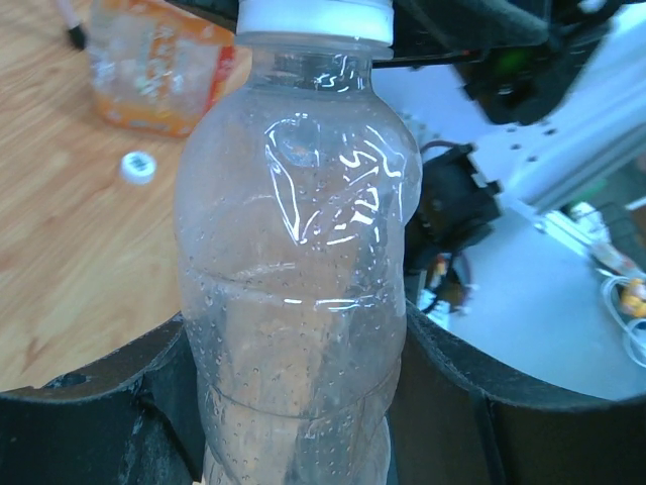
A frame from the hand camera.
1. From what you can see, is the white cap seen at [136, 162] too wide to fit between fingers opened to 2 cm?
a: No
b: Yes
b: Yes
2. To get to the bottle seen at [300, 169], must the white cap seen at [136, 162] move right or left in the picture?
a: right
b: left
a: right
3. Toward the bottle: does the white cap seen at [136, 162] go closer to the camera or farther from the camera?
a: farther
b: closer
b: closer
